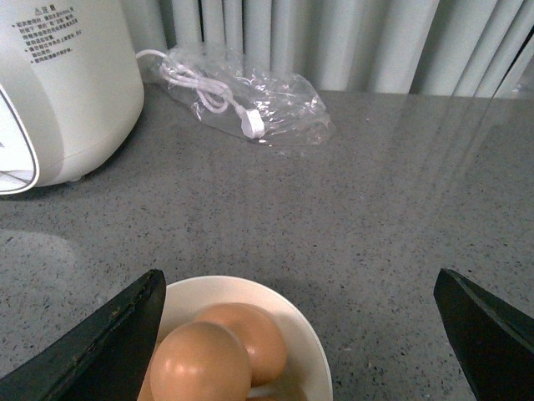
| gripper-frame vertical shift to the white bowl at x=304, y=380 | Down 9.3 cm |
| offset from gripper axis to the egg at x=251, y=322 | Left 1.7 cm / down 7.6 cm |
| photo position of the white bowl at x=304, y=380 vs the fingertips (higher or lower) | Lower |
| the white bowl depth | 16.9 cm |
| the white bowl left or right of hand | Right |
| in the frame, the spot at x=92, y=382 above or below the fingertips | Below |
